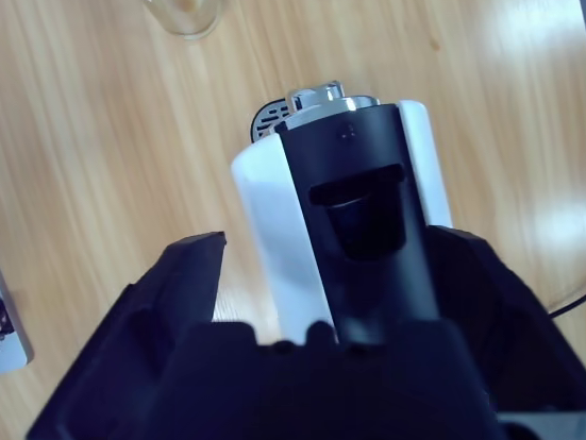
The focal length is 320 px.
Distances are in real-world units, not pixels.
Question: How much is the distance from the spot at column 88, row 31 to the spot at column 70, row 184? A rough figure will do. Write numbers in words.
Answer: One hundred forty-eight millimetres.

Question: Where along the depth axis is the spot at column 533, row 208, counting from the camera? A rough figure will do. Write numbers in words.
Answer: Three hundred fifty-one millimetres.

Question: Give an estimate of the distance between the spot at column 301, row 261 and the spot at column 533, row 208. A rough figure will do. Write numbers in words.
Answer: Three hundred fifty-five millimetres.

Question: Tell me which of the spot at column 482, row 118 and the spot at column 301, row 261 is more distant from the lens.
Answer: The spot at column 482, row 118.

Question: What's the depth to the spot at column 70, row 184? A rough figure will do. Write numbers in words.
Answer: Three hundred thirty-four millimetres.

